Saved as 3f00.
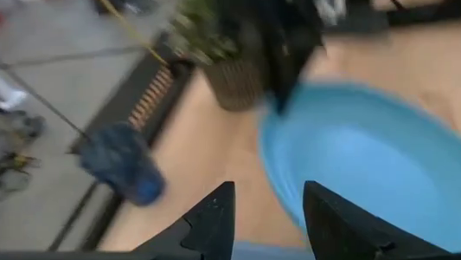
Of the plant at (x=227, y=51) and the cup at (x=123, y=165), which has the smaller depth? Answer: cup
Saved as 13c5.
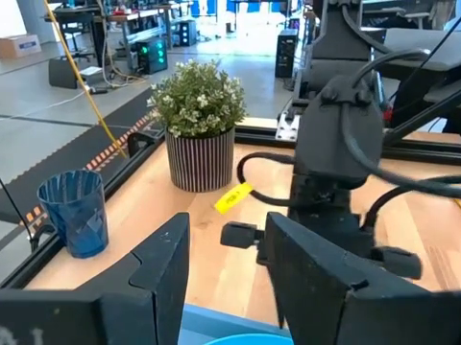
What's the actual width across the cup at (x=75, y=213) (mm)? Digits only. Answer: 76
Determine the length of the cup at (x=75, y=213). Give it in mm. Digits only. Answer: 131
